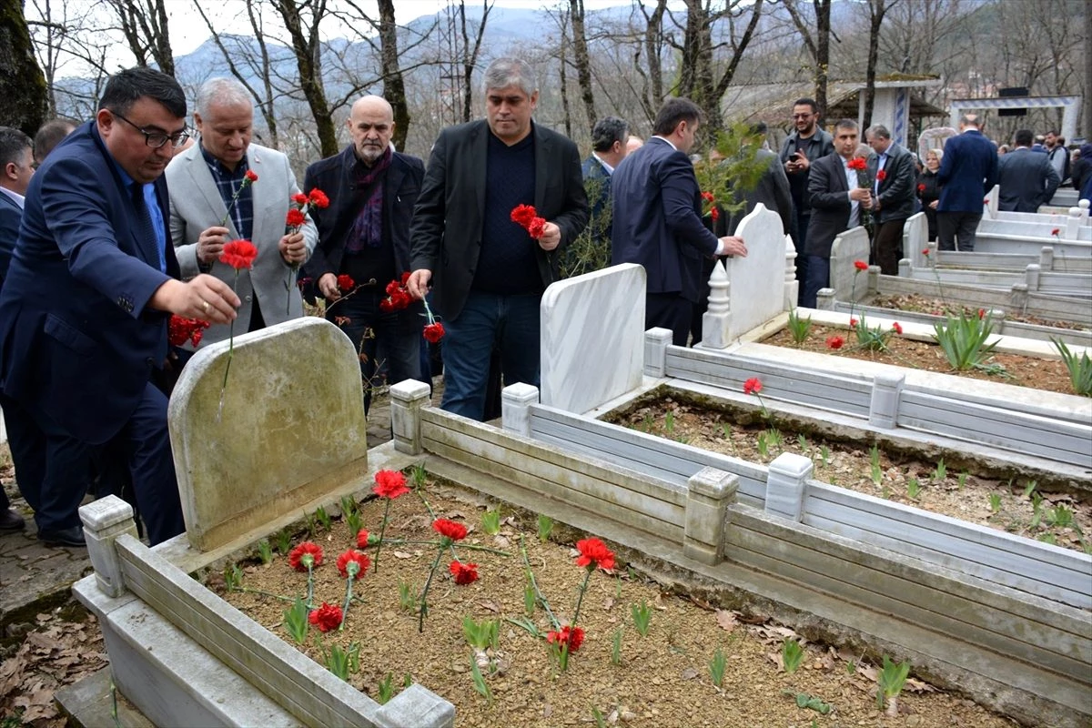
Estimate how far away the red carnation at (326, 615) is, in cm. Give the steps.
Edges: (308, 618), (343, 618)
Physical span ≈ 10.6 cm
Span in pixels = 343 - 308 = 35 px
Focal length ≈ 810 px
Depth = focal length · physical span / span in pixels = 810 · 10.6 / 35 = 245.3 cm
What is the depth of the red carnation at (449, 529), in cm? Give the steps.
Edges: (431, 523), (466, 535)
Physical span ≈ 11.3 cm
Span in pixels = √((466 - 431)² + (535 - 523)²) = 37 px
Depth = focal length · physical span / span in pixels = 810 · 11.3 / 37 = 247.4 cm
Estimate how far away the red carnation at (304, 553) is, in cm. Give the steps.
Edges: (288, 557), (323, 557)
Physical span ≈ 12.2 cm
Span in pixels = 323 - 288 = 35 px
Depth = focal length · physical span / span in pixels = 810 · 12.2 / 35 = 282.3 cm
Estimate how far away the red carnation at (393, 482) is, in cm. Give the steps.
Edges: (372, 487), (409, 487)
Physical span ≈ 12.4 cm
Span in pixels = 409 - 372 = 37 px
Depth = focal length · physical span / span in pixels = 810 · 12.4 / 37 = 271.5 cm
